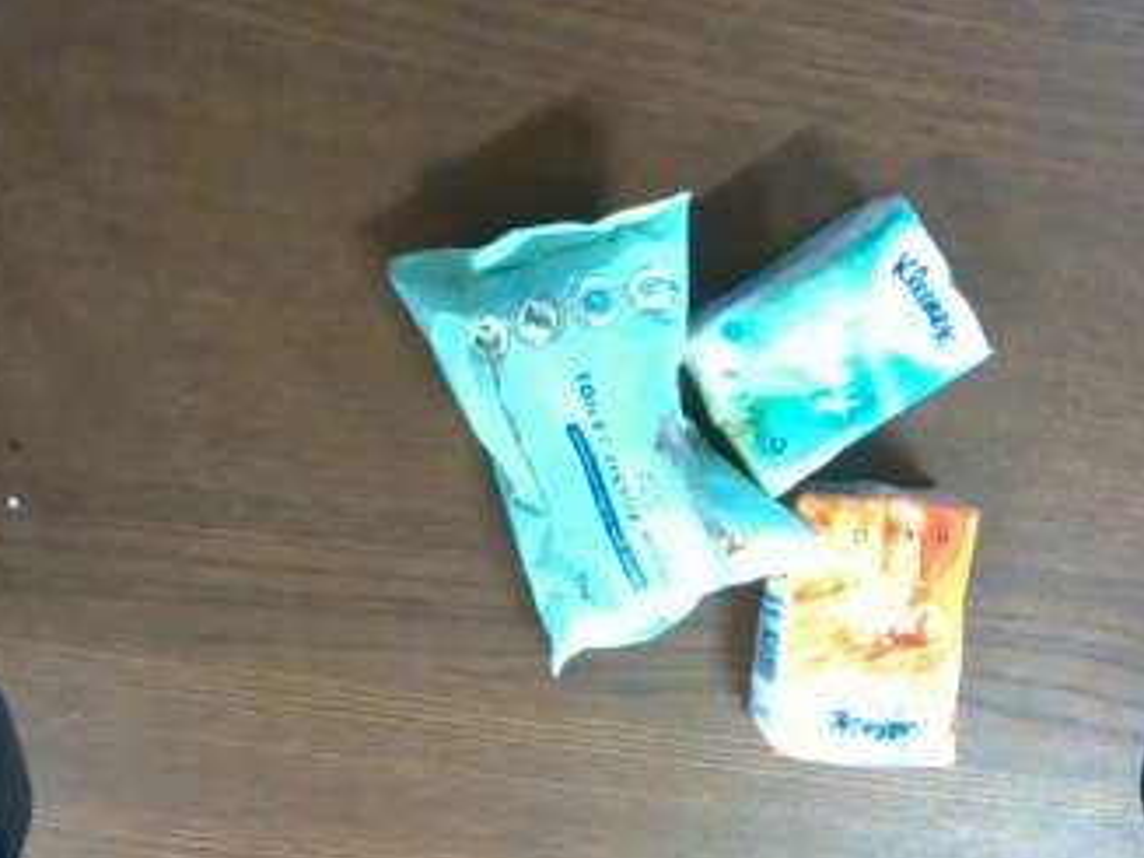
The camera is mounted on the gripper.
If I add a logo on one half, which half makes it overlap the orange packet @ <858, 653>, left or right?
right
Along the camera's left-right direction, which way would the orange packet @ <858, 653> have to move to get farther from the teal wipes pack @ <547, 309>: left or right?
right
